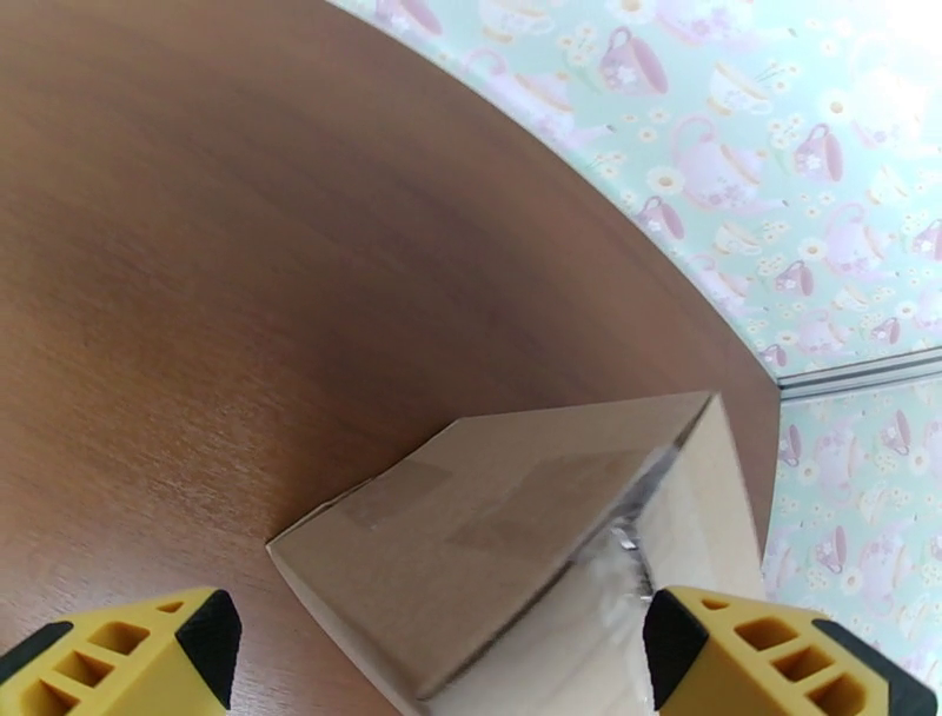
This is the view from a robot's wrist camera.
The arm's lateral step to align the jaws with the box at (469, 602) is 3 millimeters to the right.
The fingertips would draw even with the box after a forward move of 12 millimeters.
